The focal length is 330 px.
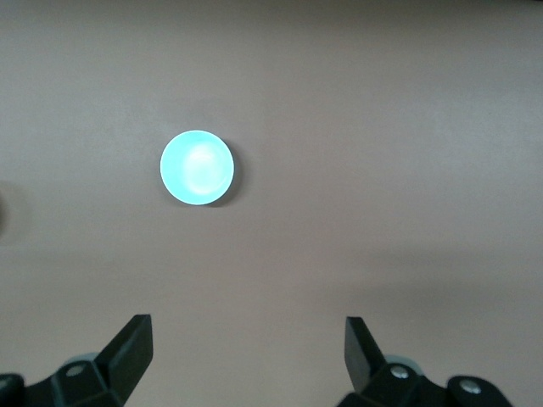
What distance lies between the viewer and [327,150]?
1.840ft

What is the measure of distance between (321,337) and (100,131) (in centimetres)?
53.2

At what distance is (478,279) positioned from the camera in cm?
56.7

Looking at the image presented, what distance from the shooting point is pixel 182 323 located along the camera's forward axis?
591 millimetres

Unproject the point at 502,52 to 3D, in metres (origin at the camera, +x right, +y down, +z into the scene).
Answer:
(0.380, -0.253, 0.539)

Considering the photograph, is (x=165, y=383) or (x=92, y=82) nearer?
(x=92, y=82)

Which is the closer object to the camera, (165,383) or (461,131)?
(461,131)

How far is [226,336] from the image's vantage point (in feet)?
1.934

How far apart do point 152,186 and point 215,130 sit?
14.9 cm

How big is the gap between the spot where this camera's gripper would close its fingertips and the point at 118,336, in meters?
0.062

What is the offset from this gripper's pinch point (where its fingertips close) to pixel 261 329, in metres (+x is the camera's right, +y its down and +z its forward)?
(-0.011, 0.163, 0.422)

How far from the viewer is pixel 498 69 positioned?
54.1cm

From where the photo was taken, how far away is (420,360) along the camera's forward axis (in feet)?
1.900

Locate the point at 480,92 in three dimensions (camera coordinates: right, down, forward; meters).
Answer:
(0.347, -0.188, 0.545)

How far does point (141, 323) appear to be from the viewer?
138mm

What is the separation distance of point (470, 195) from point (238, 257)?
413 mm

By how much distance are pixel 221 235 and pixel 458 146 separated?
43.4 cm

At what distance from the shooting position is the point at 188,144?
21.56 inches

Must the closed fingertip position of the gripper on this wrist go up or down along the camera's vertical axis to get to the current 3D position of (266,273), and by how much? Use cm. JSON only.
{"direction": "down", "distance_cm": 6.1}

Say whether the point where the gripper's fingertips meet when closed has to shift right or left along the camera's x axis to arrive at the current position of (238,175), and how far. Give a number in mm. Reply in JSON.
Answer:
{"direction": "left", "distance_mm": 50}

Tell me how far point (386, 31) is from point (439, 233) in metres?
0.353

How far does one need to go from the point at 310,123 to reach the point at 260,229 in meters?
0.201

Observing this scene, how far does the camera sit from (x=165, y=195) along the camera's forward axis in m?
0.576

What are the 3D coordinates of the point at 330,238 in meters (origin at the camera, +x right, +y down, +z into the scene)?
(0.099, 0.059, 0.571)
